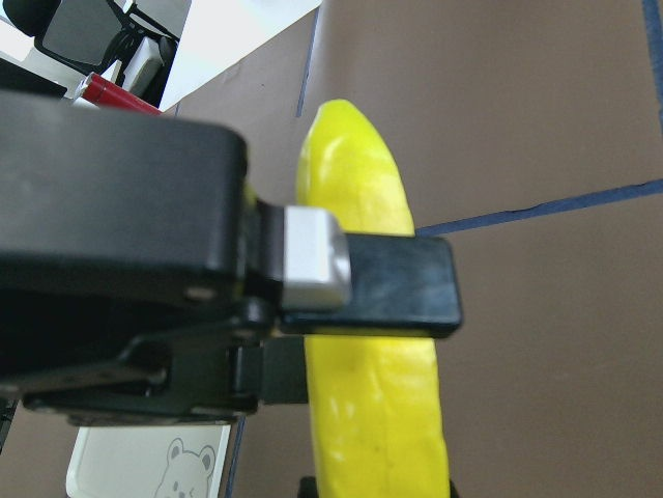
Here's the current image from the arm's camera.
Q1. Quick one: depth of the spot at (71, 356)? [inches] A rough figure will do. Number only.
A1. 3

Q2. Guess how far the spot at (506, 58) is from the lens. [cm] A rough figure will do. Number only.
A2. 43

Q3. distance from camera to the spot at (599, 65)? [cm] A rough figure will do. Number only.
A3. 36

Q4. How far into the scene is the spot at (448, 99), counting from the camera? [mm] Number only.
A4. 458

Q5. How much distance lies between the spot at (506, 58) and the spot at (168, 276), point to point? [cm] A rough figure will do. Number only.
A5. 44

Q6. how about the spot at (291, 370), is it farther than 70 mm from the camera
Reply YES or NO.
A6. YES

